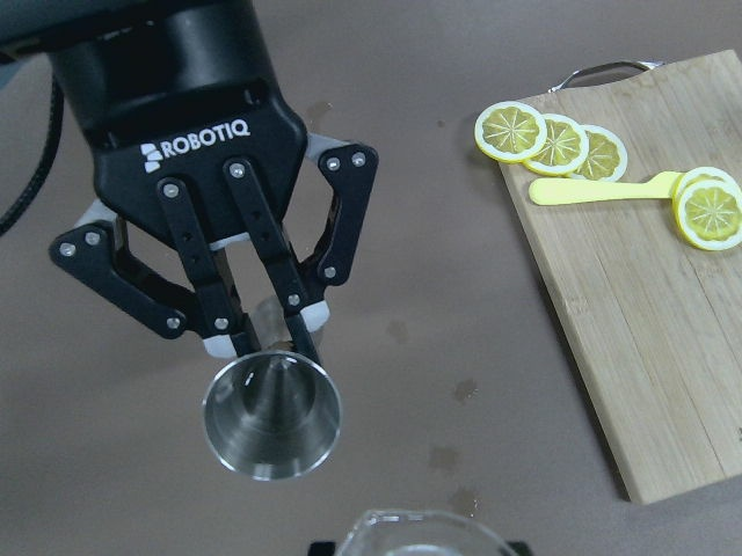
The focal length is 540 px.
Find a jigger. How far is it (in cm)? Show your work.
Pixel: (271, 404)
Edge pixels: (206, 423), (340, 406)
Size in the image = √((340 - 206)² + (423 - 406)²) = 135 px
True size ≈ 4.7 cm
Distance from the camera = focal length × true size / size in the image = 540 × 4.7 / 135 = 18.8 cm
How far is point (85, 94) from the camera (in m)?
0.183
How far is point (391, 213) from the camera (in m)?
0.446
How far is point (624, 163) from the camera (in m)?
0.435
